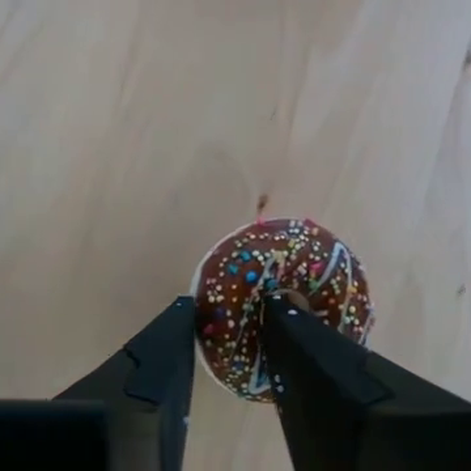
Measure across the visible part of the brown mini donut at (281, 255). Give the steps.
Actual span ≈ 4.4 cm
Edges: (199, 350), (352, 254)
Span in the image = √((352 − 199)² + (350 − 254)²) = 181 px
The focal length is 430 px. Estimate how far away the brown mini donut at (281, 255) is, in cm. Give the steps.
Distance = focal length × actual span / span in the image = 430 × 4.4 / 181 = 10.5 cm
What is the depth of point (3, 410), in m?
0.035
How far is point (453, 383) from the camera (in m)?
0.149
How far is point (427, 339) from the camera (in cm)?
14.6
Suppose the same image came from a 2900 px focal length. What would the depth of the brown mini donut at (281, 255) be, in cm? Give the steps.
Distance = focal length × actual span / span in the image = 2900 × 4.4 / 181 = 70.5 cm
